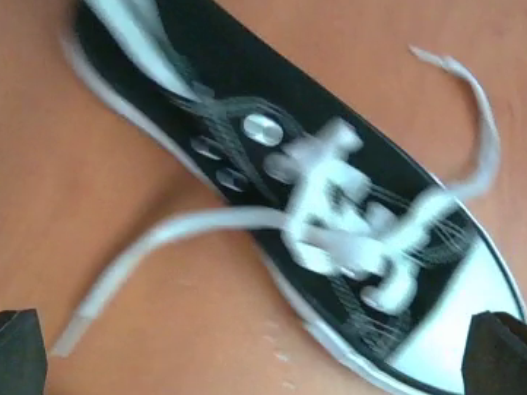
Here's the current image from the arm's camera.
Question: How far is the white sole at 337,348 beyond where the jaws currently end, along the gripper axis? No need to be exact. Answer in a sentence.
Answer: Ignoring sideways offset, the white sole at 337,348 is ahead of the fingertips along the gripper's pointing direction by 4 inches.

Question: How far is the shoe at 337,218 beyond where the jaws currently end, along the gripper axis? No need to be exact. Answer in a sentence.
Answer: Ignoring sideways offset, the shoe at 337,218 is ahead of the fingertips along the gripper's pointing direction by 4 inches.

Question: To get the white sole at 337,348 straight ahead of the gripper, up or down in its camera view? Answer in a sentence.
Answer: In image space, the end effector points at the white sole at 337,348 after moving down.

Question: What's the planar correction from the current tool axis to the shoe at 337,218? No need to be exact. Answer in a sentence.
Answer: To center the shoe at 337,218 on the tool axis, the gripper moves 1 inch to the right and 2 inches down.

